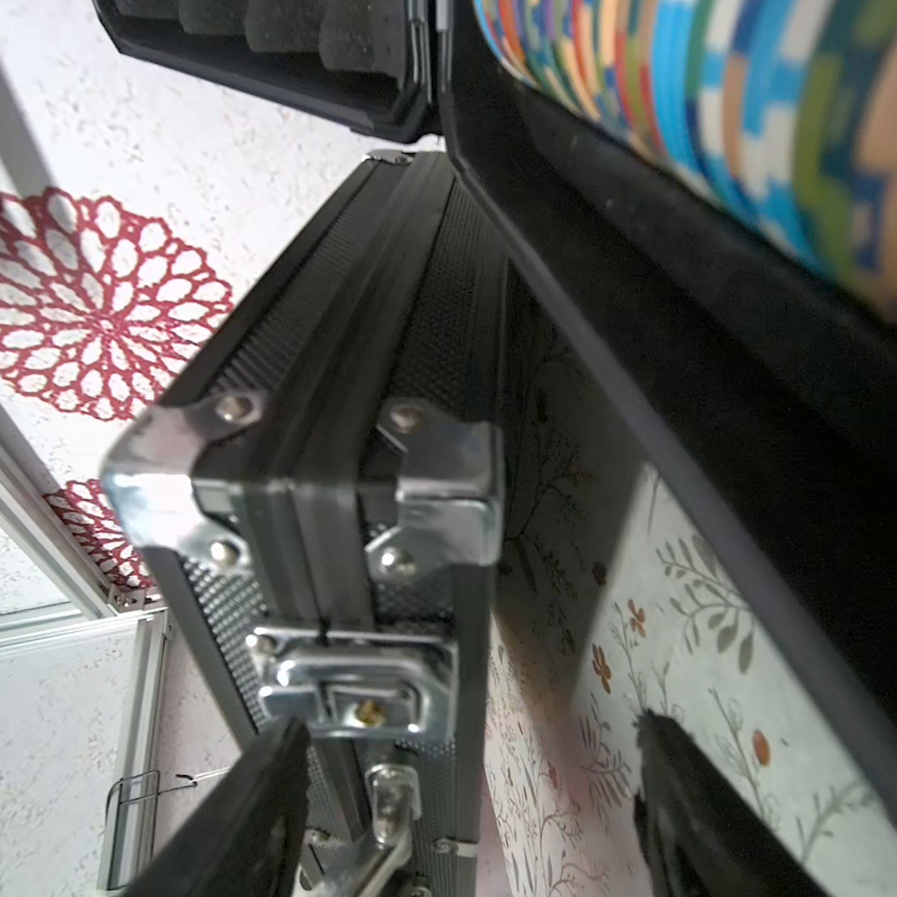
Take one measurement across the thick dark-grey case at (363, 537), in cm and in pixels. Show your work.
Physical span ≈ 6.3 cm
Opposite edges: (125, 528), (498, 543)
Span in pixels = √((498 − 125)² + (543 − 528)²) = 373 px
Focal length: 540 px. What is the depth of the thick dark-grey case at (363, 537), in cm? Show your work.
Depth = focal length × physical span ÷ span in pixels = 540 × 6.3 ÷ 373 = 9.1 cm
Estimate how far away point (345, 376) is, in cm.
10.4
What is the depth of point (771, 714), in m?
0.123
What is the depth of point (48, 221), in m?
0.384
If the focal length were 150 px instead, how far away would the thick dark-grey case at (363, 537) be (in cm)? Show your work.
Depth = focal length × physical span ÷ span in pixels = 150 × 6.3 ÷ 373 = 2.5 cm
